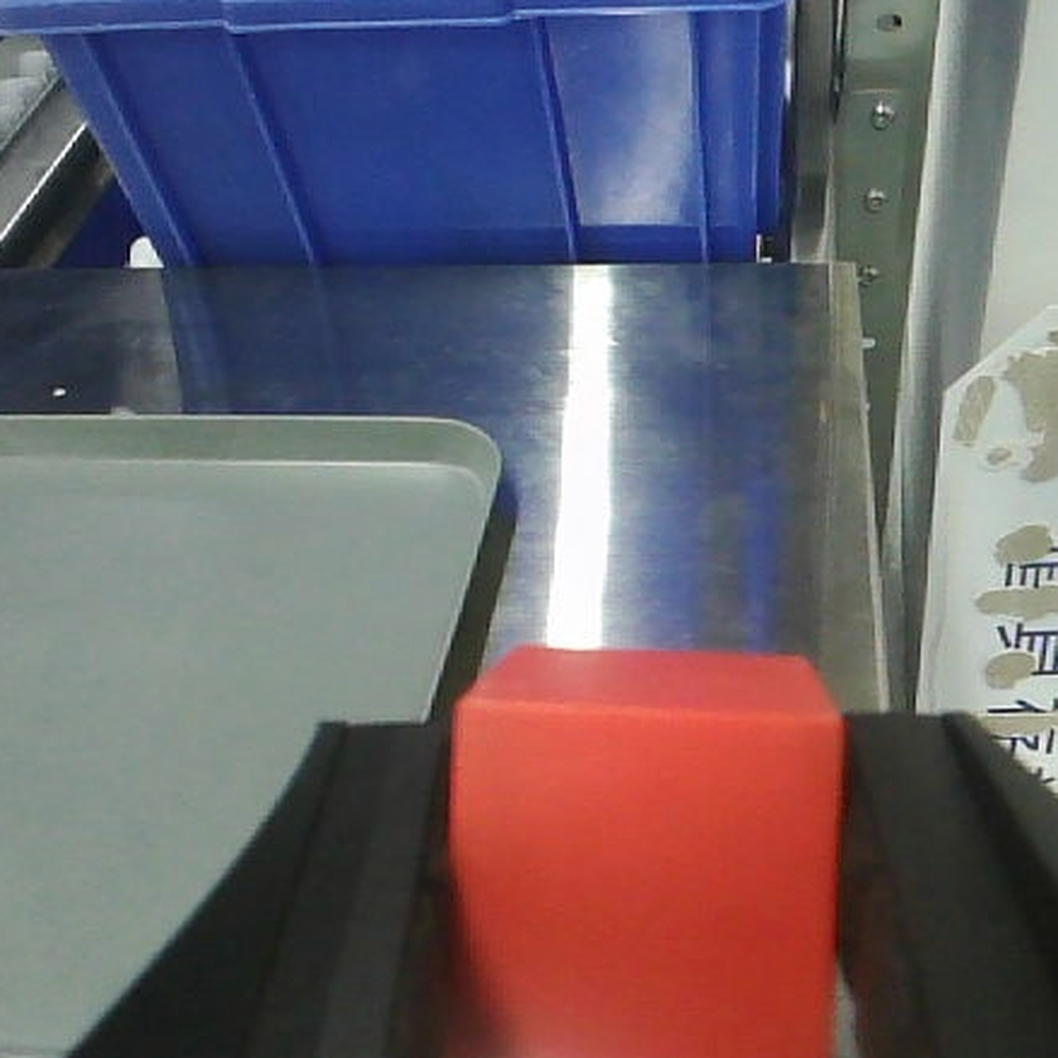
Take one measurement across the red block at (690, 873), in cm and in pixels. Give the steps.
True span ≈ 3.2 cm
Opposite edges: (451, 867), (835, 877)
Span in the image = √((835 − 451)² + (877 − 867)²) = 384 px
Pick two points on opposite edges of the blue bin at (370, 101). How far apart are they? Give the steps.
True span ≈ 31.3 cm
Opposite edges: (83, 101), (784, 101)
Span in the image = 784 − 83 = 701 px
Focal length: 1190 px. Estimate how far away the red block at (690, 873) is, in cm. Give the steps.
Distance from the camera = focal length × true span ÷ span in the image = 1190 × 3.2 ÷ 384 = 9.9 cm
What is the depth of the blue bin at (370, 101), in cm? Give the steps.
Distance from the camera = focal length × true span ÷ span in the image = 1190 × 31.3 ÷ 701 = 53.1 cm
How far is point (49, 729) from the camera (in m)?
0.362
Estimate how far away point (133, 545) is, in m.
0.430
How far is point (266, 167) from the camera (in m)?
0.558
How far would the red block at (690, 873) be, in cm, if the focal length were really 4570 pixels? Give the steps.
Distance from the camera = focal length × true span ÷ span in the image = 4570 × 3.2 ÷ 384 = 38.1 cm
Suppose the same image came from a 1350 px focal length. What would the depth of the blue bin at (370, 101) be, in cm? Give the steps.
Distance from the camera = focal length × true span ÷ span in the image = 1350 × 31.3 ÷ 701 = 60.3 cm
